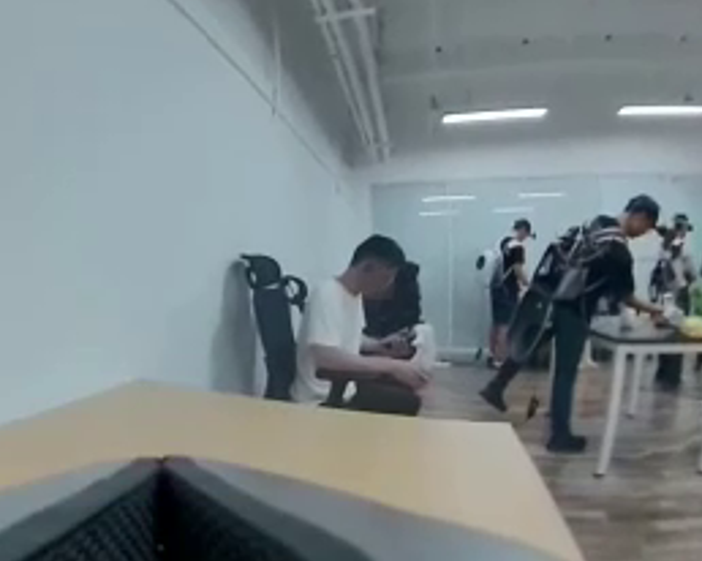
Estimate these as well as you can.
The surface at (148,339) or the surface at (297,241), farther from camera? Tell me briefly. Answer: the surface at (297,241)
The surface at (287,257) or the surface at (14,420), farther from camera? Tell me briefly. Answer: the surface at (287,257)
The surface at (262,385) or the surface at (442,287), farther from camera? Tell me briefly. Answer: the surface at (442,287)
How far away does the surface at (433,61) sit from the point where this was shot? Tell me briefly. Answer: Roughly 4.86 meters.
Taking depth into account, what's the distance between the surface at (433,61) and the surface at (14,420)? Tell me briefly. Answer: Roughly 5.42 meters in a straight line.
